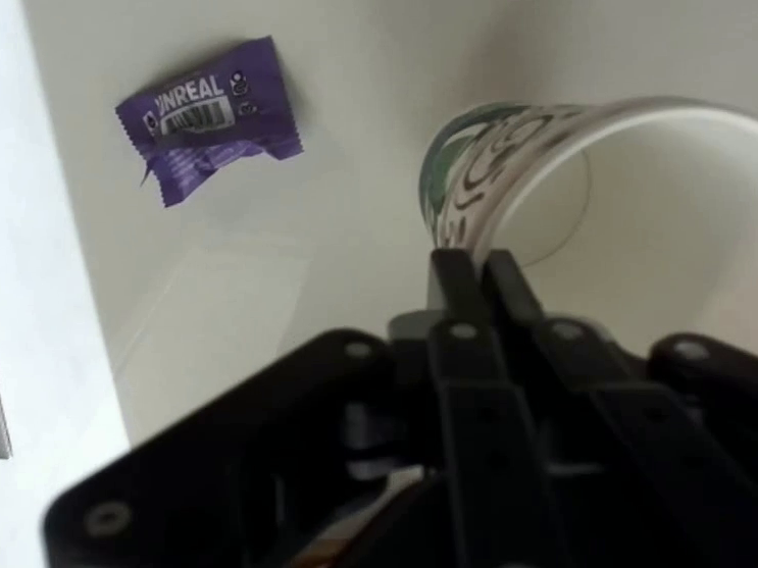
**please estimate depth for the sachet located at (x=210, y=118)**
about 300mm

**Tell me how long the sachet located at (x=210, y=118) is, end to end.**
about 69mm

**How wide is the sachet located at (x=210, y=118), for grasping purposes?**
about 42mm

